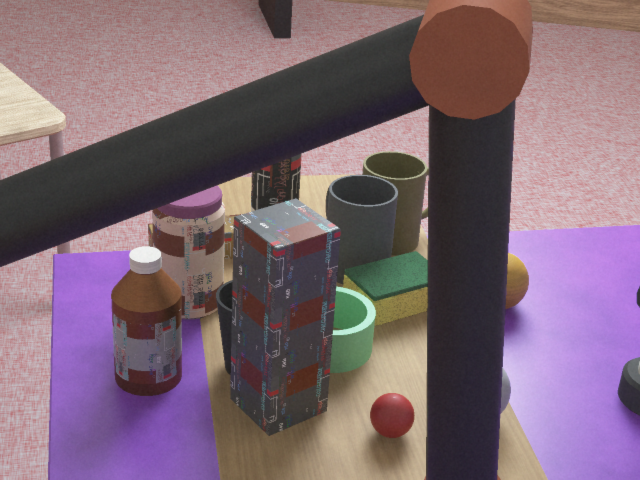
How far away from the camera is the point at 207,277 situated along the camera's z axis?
1.179m

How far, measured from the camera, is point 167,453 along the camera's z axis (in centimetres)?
101.4

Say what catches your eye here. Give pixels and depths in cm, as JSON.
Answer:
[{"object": "box", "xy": [282, 313], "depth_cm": 97.8}, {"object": "jar", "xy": [193, 248], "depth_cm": 115.3}]

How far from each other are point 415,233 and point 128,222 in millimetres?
1573

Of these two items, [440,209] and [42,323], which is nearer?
[440,209]

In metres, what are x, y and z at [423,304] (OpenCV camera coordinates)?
(0.117, 0.073, 1.236)

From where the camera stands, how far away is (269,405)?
3.359 ft

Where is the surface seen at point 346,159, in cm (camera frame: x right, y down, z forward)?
(7.8, -23.6, 320.0)

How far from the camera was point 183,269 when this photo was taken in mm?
1165

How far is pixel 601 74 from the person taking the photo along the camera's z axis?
393.5 centimetres

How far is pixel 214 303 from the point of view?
120.4cm

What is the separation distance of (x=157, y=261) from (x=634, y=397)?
0.493m

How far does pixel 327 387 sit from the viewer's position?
3.488 feet

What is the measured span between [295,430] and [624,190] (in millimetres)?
2283

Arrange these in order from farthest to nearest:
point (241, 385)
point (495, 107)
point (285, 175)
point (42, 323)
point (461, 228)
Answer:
point (42, 323), point (285, 175), point (241, 385), point (461, 228), point (495, 107)

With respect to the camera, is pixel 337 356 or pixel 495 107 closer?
pixel 495 107

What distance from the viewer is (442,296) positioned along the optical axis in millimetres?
649

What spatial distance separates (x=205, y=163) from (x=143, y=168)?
0.034 meters
